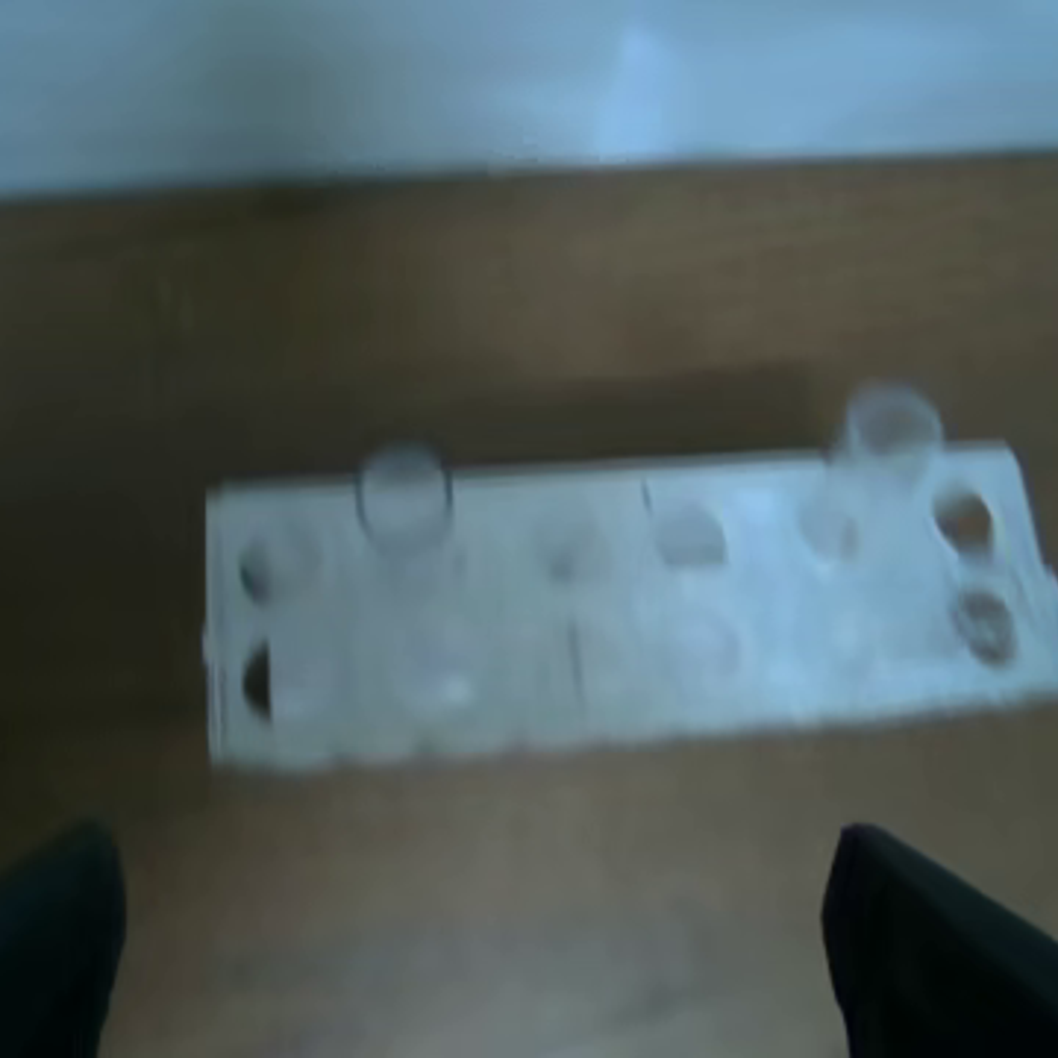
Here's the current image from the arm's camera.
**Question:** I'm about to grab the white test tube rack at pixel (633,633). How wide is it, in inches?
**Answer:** I'd put it at 2.3 in.

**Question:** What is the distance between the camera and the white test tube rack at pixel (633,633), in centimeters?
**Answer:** Maybe 19.9 cm.

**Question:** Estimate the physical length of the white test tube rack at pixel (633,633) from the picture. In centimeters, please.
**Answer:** 18.2 cm or so.

